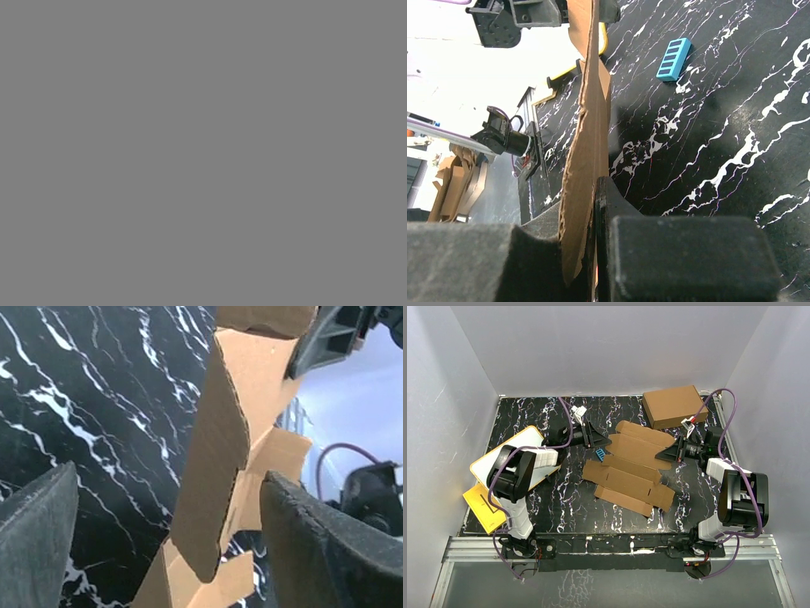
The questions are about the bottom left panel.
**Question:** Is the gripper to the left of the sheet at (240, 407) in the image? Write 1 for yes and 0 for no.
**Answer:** 1

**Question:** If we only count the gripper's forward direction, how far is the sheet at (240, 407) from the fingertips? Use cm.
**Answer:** roughly 1.2 centimeters

